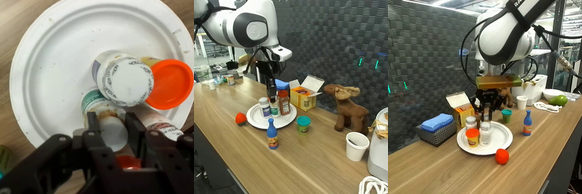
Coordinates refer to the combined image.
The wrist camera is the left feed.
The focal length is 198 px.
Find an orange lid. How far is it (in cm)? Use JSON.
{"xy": [169, 85], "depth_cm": 19.0}
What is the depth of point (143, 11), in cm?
20.2
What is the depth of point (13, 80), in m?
0.22
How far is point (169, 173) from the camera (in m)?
0.09
